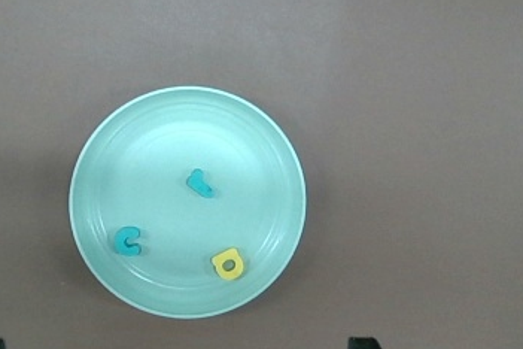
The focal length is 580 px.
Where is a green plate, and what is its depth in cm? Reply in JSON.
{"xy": [136, 184], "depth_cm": 50.2}
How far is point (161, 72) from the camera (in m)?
0.499
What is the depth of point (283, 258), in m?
0.494
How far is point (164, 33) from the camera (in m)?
0.496
